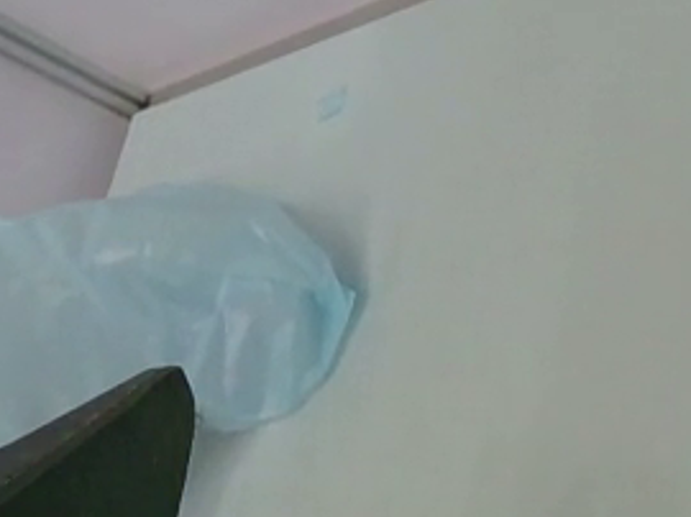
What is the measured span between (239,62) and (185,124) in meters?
0.084

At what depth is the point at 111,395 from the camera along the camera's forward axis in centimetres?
13.5

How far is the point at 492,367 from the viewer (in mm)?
603

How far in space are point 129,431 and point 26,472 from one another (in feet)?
0.077

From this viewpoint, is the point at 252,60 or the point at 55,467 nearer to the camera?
the point at 55,467

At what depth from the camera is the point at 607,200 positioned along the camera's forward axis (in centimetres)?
58.3

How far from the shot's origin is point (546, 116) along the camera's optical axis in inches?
25.63

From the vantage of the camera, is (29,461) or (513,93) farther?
(513,93)

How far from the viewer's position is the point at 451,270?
66.3cm

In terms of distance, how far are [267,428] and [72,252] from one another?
18.8cm

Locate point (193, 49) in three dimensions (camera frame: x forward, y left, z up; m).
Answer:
(1.061, 0.153, 0.214)

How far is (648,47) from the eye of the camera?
60.5 cm

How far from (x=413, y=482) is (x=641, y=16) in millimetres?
326

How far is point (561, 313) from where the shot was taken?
0.577m

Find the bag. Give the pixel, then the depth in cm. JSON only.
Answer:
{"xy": [93, 326], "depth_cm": 70.8}

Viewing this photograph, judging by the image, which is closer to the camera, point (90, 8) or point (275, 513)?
point (275, 513)

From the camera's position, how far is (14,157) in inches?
43.86

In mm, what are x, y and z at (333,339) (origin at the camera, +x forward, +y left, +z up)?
(714, 6, -57)
